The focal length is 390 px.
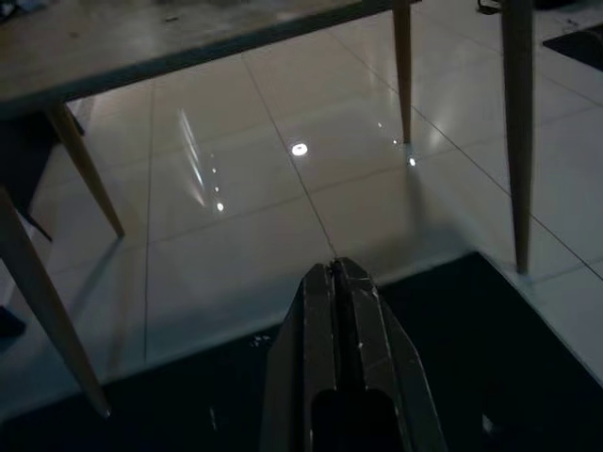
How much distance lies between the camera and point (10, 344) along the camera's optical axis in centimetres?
102.0

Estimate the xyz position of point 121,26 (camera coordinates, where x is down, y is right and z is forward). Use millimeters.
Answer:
(-254, -238, 490)

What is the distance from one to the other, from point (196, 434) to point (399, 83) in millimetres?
1047

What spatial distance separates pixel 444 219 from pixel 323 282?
1059mm

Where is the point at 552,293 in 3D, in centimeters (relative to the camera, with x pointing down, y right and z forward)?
(15.7, 56.4, 88.3)

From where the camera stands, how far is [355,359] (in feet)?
0.229

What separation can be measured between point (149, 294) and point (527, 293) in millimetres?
958

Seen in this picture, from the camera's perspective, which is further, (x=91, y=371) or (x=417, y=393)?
(x=91, y=371)

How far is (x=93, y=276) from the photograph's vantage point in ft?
3.745

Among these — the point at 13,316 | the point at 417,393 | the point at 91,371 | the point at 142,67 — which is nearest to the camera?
the point at 417,393

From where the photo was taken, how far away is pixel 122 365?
0.916 metres

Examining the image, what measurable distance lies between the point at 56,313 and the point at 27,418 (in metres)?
0.400

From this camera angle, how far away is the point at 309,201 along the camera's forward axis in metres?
1.219

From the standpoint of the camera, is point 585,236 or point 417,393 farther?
point 585,236

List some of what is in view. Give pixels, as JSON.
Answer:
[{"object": "black floor mat", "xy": [452, 340]}]

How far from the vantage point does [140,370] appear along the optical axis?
2.952 feet

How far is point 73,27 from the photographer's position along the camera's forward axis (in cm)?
53.3

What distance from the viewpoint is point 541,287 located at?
89.6 centimetres
